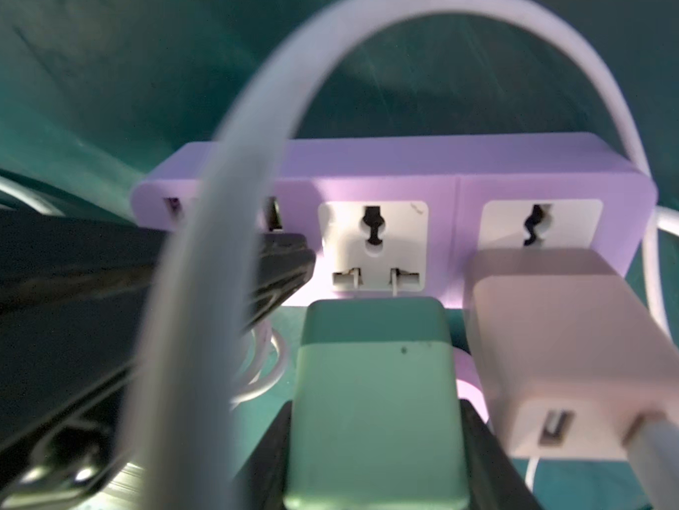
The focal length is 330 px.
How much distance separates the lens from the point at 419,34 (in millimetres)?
101

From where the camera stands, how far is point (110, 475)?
78mm

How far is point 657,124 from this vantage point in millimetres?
103

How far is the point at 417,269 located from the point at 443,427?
4.7cm

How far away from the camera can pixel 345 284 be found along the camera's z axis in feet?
0.391

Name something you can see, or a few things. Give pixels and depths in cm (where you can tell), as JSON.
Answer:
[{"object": "purple power strip", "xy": [408, 171], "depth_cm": 9.8}, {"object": "green charger", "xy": [374, 404]}]

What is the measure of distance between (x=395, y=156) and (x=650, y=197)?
0.076 metres

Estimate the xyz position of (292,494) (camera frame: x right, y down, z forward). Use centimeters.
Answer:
(-1.0, 4.9, 7.8)

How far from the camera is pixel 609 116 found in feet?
0.342

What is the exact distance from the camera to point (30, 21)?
118 millimetres

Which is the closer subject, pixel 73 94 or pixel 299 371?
pixel 299 371

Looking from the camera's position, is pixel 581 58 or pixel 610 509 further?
pixel 610 509

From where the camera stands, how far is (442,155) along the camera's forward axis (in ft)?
0.336

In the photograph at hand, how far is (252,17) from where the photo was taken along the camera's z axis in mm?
106

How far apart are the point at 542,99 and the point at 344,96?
0.223 feet

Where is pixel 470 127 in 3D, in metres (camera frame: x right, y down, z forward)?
(0.047, -0.042, 0.113)

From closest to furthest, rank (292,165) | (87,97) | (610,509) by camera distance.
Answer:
(292,165)
(87,97)
(610,509)

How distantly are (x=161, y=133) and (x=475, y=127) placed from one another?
0.118 meters
